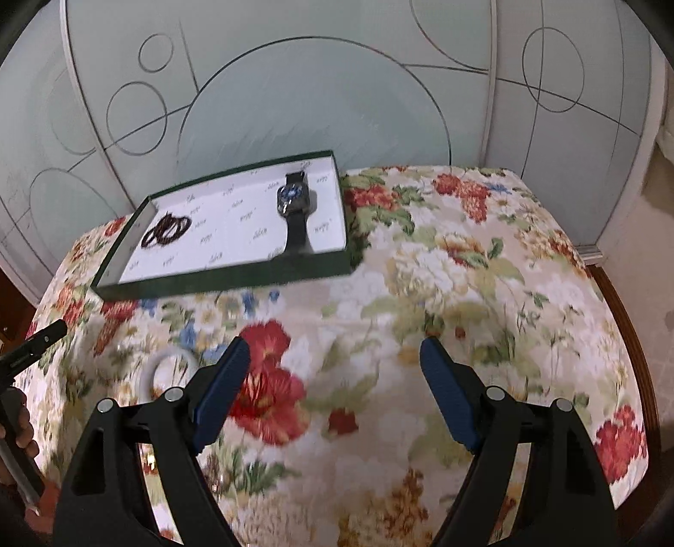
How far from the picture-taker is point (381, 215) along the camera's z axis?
0.29 meters

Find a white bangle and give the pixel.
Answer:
[165, 371]

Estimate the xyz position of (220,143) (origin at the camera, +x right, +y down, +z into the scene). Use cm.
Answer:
(-19.1, -21.4, 36.6)

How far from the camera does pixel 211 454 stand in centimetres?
14.2

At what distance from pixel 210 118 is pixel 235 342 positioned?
1.279 ft

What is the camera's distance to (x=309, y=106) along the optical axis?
33.4cm

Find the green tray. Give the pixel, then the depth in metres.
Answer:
(225, 281), 0.231 metres

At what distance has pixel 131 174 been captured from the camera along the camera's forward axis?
379mm

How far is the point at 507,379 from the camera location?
0.16m

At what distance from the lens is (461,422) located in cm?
6.8

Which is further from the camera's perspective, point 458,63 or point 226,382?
point 458,63

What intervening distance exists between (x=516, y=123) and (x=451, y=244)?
0.35 metres

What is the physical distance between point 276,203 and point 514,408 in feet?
1.08

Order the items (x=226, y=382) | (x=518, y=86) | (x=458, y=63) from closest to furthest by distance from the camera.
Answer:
1. (x=226, y=382)
2. (x=458, y=63)
3. (x=518, y=86)

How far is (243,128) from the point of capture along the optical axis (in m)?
0.35

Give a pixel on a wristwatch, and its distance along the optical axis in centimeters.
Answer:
(293, 206), 29.1 centimeters

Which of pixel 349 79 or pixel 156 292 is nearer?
pixel 156 292

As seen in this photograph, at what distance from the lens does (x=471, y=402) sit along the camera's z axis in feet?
0.22

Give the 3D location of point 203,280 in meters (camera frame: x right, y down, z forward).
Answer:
(-0.126, 0.006, 0.227)

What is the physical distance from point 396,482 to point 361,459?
0.091 feet
